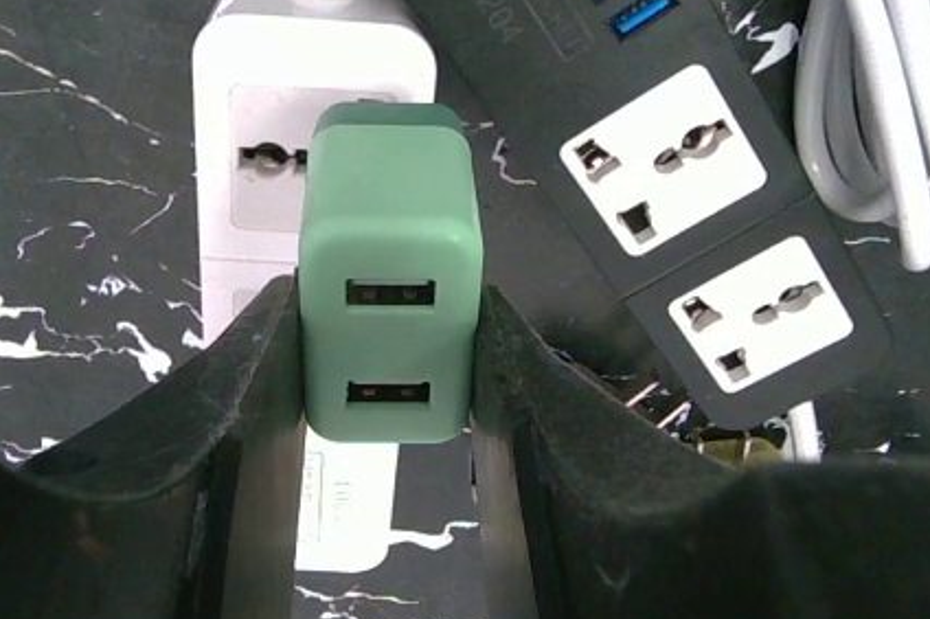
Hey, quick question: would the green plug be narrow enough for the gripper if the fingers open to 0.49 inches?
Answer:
No.
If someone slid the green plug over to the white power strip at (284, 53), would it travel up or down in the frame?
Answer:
Up.
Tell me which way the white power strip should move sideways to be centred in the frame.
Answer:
Right.
